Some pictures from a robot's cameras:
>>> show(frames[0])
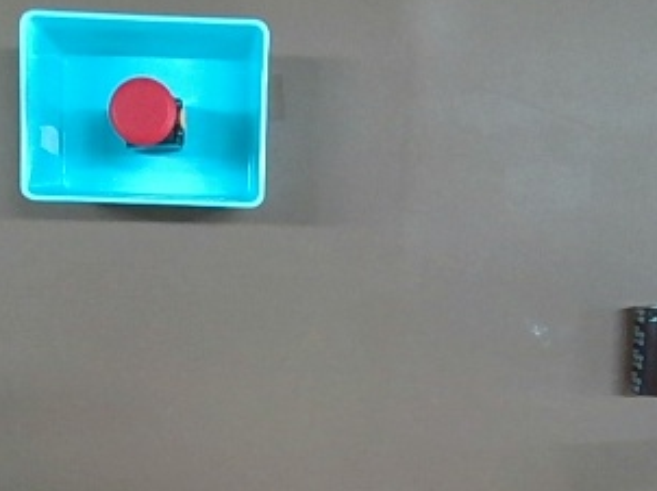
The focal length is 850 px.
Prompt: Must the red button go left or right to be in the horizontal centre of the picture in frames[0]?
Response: Right

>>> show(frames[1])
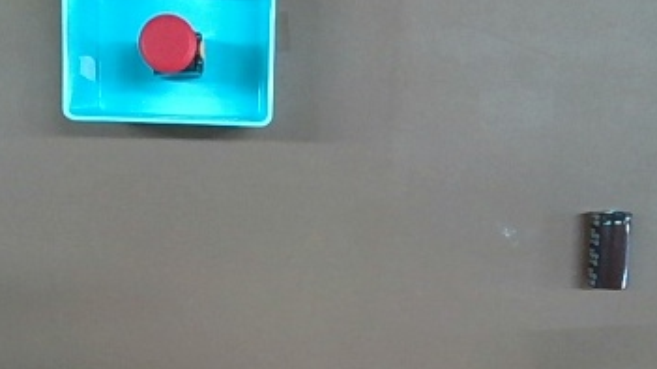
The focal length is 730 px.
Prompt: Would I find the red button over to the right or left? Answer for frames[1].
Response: Left

